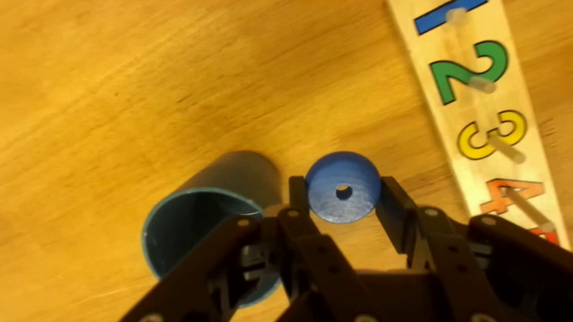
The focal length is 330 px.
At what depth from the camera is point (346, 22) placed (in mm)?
198

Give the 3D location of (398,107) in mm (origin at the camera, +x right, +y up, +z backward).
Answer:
(72, 36, -214)

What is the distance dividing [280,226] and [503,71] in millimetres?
165

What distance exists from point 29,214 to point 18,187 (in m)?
0.024

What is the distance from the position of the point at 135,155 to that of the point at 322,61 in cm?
15.2

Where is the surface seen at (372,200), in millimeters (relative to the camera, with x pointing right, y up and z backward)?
(40, -18, -156)

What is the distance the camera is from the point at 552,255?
0.334ft

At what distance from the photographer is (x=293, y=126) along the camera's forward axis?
0.225 metres

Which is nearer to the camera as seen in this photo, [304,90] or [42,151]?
[304,90]

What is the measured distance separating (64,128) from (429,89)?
9.96 inches

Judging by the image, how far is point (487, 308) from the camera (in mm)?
72

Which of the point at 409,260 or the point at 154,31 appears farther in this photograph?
the point at 154,31

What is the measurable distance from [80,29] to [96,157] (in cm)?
9.0

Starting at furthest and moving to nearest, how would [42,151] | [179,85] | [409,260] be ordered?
[42,151] > [179,85] > [409,260]

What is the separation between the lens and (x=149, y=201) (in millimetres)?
257

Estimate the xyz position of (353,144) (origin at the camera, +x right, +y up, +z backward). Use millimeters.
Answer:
(46, 13, -226)

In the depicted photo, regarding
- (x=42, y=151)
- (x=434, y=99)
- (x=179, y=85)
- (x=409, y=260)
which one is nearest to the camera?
(x=409, y=260)

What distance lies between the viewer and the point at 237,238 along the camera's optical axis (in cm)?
10.9

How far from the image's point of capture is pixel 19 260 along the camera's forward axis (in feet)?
0.940

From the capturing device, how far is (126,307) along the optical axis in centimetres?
28.9

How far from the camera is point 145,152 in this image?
0.242 metres

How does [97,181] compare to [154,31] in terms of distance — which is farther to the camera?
[97,181]

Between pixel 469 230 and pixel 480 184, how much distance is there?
108 millimetres
